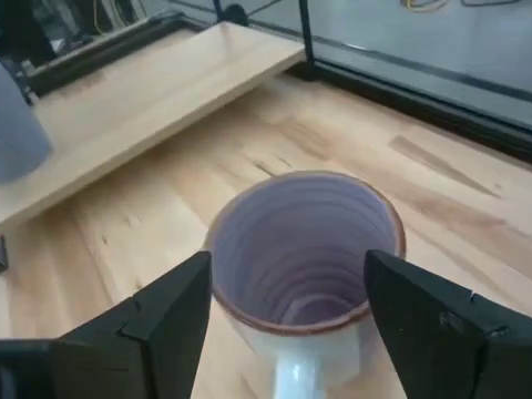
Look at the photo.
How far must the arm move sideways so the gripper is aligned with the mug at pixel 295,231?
About 0.012 meters to the right, I think.
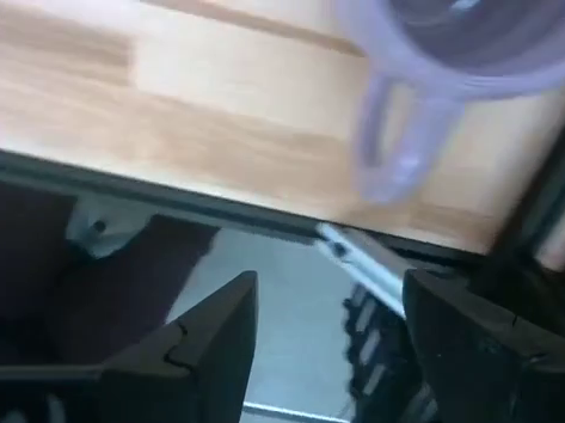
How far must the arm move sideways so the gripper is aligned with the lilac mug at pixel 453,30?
About 0.064 meters to the right, I think.
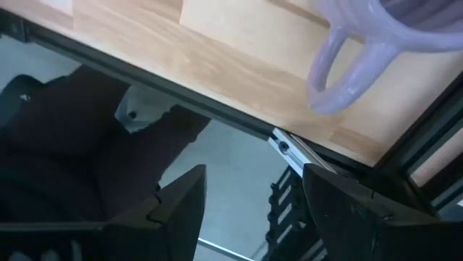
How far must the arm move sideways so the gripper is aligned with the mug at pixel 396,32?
About 0.055 meters to the right, I think.
